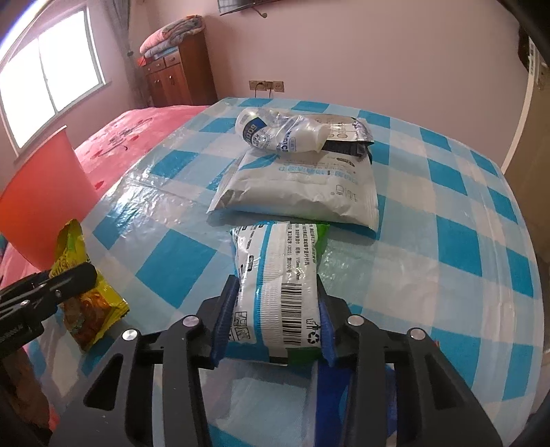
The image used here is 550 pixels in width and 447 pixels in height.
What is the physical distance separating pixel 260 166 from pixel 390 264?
0.13 metres

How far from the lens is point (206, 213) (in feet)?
0.60

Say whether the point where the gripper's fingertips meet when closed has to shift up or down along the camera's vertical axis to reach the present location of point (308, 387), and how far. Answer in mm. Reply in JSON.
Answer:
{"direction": "down", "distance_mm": 55}

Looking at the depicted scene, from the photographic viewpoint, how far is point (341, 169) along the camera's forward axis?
0.570 ft

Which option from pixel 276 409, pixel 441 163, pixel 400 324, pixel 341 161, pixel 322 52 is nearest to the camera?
pixel 276 409

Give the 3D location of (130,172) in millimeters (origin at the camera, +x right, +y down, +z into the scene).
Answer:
(-211, -80, 245)

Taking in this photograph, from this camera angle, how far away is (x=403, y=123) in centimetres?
28.5

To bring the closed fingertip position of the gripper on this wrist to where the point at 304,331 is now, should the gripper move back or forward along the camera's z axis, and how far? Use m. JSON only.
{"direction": "back", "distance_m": 0.043}

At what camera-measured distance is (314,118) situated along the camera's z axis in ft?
0.73

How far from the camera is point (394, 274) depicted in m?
0.13

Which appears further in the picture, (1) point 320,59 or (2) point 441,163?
(1) point 320,59

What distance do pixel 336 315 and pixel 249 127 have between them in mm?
186

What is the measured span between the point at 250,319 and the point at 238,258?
0.123 feet

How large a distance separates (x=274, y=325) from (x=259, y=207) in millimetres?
93

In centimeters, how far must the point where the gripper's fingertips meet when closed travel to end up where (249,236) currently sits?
3.6

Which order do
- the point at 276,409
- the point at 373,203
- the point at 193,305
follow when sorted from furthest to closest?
1. the point at 373,203
2. the point at 193,305
3. the point at 276,409

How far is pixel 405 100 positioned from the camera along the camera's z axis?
2.995 feet

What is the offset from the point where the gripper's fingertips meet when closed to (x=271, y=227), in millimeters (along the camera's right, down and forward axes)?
(-5, -37, 3)

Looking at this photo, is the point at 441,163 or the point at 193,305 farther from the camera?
the point at 441,163

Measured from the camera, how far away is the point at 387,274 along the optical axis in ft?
0.44

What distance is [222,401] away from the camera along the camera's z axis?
0.296 ft

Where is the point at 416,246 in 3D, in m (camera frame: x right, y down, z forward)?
(0.113, 0.015, 0.145)

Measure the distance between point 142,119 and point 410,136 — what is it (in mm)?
1111

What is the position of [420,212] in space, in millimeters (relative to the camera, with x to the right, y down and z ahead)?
(134, -14, 165)

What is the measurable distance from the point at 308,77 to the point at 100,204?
1457 mm

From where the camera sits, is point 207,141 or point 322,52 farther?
point 322,52

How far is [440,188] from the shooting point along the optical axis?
18.4cm
